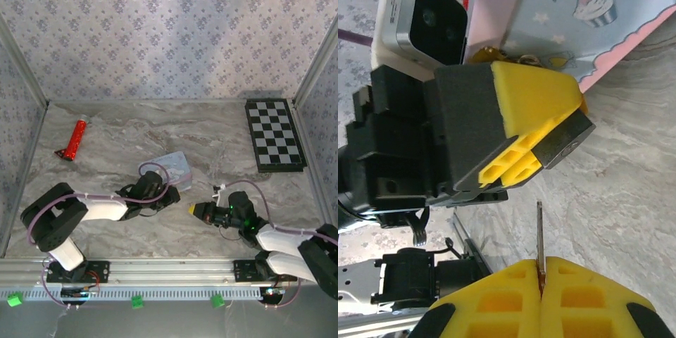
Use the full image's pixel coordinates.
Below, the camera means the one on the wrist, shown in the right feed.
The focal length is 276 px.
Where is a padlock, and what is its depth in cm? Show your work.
Position in the image: (568, 138)
Edges: (539, 161), (587, 117)
Size in the image = √((587 - 539)² + (161 - 117)²) = 65 px
Physical size ≈ 3.1 cm
Depth = focal length · physical size / size in the image = 276 · 3.1 / 65 = 13.2 cm
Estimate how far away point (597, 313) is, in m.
0.060
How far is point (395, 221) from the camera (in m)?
0.158
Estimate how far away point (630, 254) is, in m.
0.154
